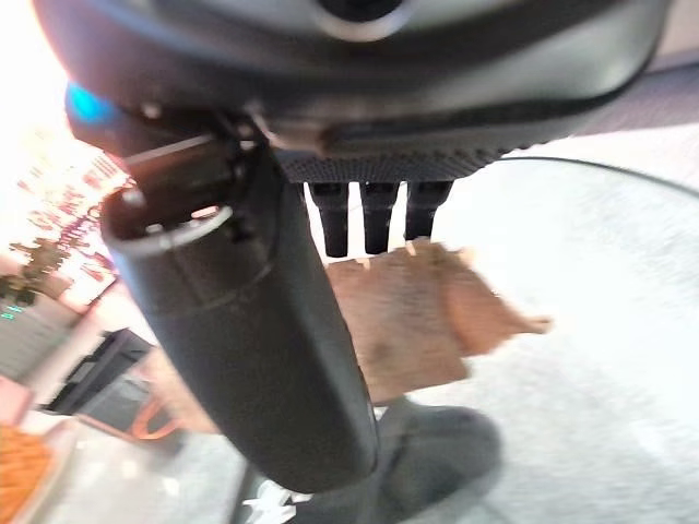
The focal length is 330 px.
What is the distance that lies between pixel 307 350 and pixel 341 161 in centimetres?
4.0

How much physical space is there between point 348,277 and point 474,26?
0.100m

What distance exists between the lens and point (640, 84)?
2.470ft

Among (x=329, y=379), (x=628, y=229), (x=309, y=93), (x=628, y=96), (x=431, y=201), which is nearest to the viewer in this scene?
(x=309, y=93)

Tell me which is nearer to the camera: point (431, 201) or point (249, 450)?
point (249, 450)

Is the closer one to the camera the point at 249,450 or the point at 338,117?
the point at 338,117

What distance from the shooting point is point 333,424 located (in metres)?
0.081

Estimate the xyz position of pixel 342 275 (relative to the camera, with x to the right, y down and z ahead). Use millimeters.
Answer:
(-3, 1, 135)

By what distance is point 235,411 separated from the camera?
0.236 feet

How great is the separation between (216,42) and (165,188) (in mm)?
22

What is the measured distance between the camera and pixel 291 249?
0.063 m

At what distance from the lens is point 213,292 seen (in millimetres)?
55

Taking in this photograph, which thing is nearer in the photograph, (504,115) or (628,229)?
(504,115)

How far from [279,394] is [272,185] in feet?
0.145

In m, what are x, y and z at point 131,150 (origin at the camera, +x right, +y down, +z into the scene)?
(-0.032, -0.018, 0.048)

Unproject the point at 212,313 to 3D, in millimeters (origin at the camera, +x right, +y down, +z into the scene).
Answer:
(-24, 7, 58)

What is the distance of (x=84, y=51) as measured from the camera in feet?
0.131

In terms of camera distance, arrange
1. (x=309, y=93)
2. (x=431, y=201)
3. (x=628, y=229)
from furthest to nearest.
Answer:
(x=628, y=229)
(x=431, y=201)
(x=309, y=93)

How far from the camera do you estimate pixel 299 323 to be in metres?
0.066

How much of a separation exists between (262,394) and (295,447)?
0.021 metres

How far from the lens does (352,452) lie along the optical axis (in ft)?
0.291

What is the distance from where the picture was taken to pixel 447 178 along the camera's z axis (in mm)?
83

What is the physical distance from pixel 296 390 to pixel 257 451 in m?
0.021
